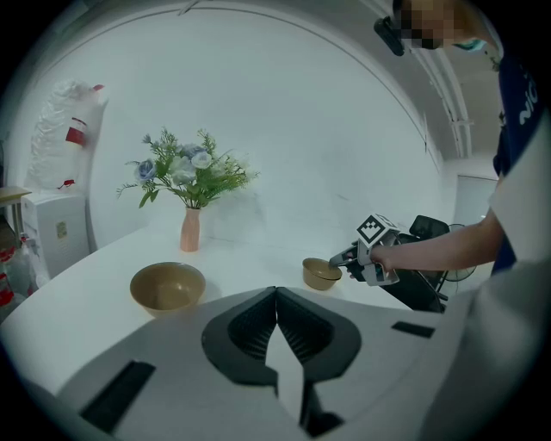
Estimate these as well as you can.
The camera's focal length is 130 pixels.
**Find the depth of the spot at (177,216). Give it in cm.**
43.9 centimetres

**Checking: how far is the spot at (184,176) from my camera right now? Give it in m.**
0.229 metres

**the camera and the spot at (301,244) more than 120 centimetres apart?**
no

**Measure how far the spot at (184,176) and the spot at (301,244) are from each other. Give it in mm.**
536 millimetres

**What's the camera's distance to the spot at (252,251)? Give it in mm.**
481 millimetres

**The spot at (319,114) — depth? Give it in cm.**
50.1 centimetres

